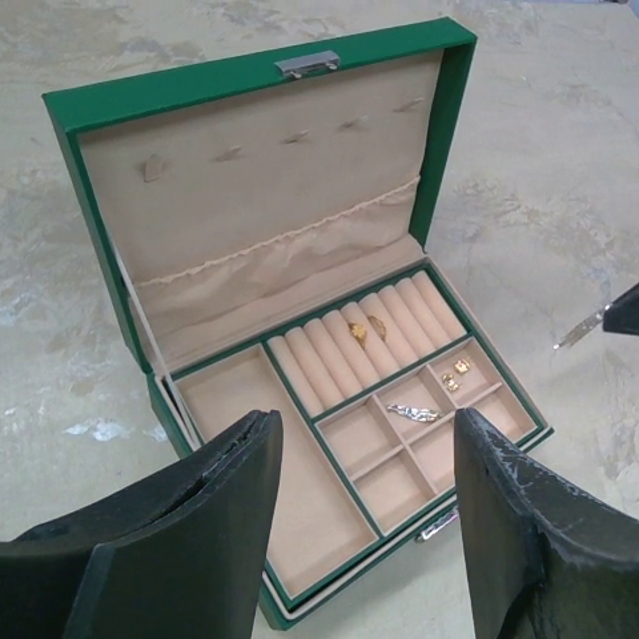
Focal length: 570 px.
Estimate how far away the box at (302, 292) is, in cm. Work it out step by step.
Real size ≈ 28.6 cm
Edges: (256, 54), (358, 575)
Size in the image = √((358 − 256)² + (575 − 54)²) = 531 px
Depth = focal length × real size ÷ size in the image = 570 × 28.6 ÷ 531 = 30.7 cm
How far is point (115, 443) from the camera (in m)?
0.380
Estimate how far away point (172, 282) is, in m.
0.331
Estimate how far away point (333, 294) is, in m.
0.416
